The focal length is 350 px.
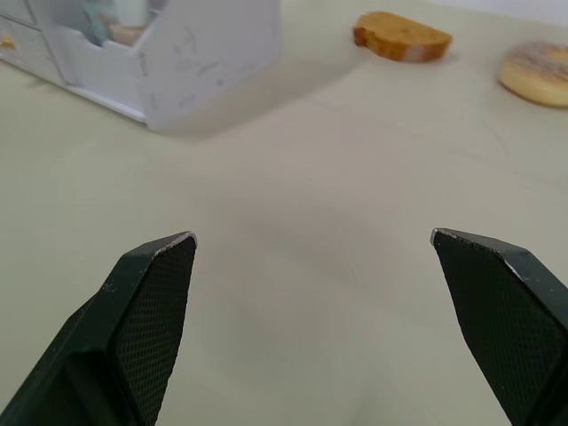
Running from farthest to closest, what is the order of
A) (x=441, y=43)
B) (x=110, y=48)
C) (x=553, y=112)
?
(x=441, y=43) → (x=553, y=112) → (x=110, y=48)

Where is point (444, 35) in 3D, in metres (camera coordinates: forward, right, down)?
(0.408, 0.184, -0.208)

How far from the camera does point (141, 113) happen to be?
0.288 metres

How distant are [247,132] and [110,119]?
12.5 centimetres

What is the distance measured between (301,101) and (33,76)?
286 millimetres

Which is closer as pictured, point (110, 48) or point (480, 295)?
point (480, 295)

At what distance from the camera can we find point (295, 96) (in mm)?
340

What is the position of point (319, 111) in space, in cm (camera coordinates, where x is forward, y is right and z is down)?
(32.0, 3.0, -9.1)

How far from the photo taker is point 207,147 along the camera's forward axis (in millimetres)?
277

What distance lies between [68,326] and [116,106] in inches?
11.09

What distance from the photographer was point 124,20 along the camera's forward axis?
25.5cm

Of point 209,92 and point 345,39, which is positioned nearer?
point 209,92

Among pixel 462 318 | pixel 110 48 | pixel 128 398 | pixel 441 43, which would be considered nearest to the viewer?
pixel 128 398

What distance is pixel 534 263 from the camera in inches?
2.78

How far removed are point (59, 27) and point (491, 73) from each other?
423 millimetres

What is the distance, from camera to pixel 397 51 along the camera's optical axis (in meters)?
0.394

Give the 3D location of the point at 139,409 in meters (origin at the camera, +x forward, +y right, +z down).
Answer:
(0.063, -0.027, 0.037)

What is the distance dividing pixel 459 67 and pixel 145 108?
335 millimetres

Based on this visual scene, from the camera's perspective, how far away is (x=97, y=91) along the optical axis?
1.016ft

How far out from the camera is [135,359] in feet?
0.205

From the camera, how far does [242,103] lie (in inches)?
12.96

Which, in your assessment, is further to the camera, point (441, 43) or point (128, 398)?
point (441, 43)

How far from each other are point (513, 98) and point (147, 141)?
1.137 feet
